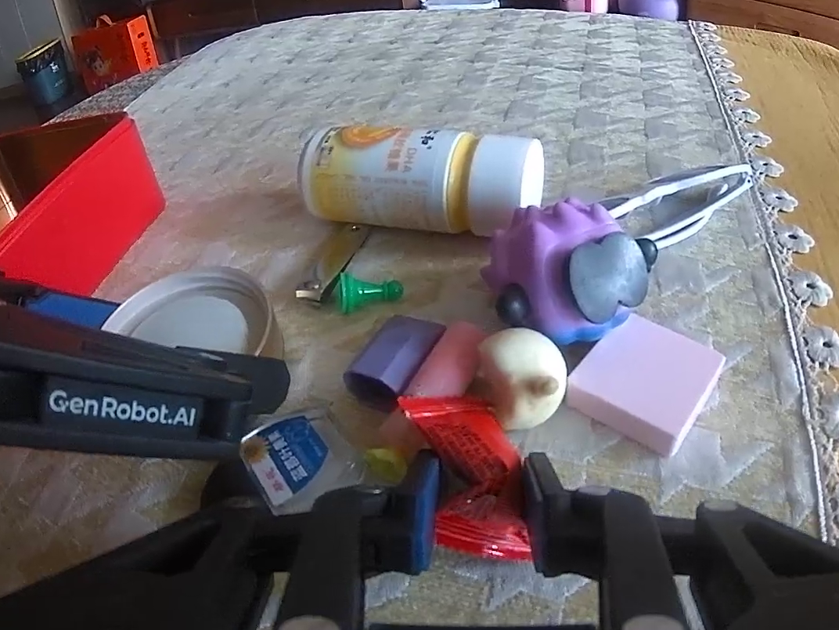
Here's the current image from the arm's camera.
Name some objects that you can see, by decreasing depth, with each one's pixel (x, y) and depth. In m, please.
- red box: [107, 53], 1.820 m
- white cable: [731, 182], 0.266 m
- white yellow bottle: [441, 180], 0.229 m
- round white lid: [507, 175], 0.223 m
- green game pawn: [352, 294], 0.222 m
- round white lid: [225, 309], 0.204 m
- purple block: [383, 371], 0.185 m
- pink square block: [646, 381], 0.181 m
- purple sheep toy: [566, 271], 0.177 m
- cream colored ball: [521, 373], 0.169 m

